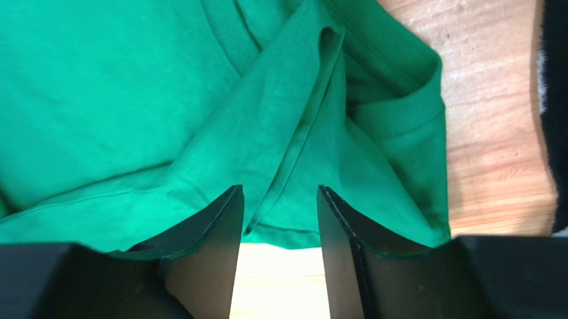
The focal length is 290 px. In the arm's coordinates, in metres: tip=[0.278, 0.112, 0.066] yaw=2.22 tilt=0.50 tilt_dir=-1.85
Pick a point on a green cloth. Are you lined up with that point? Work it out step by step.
Green cloth: at (176, 99)
Where the gripper would land: (298, 158)
Error right in the image ~ -0.092 m
Error up in the image ~ 0.028 m
Image right, in the arm's axes = (cos(yaw), sin(yaw)) = (cos(2.22), sin(2.22)) = (-0.605, 0.797)
Image up, in the arm's axes = (-sin(yaw), cos(yaw)) = (-0.797, -0.605)
Move = error right * image right + error up * image up = -0.092 * (-0.605, 0.797) + 0.028 * (-0.797, -0.605) = (0.033, -0.090) m
Goal = tip + move = (0.278, 0.112) + (0.033, -0.090) = (0.311, 0.022) m
Distance to move = sqrt(0.033**2 + (-0.090)**2) = 0.096 m
Lined up (within 0.02 m)? 0.096 >= 0.02, so no
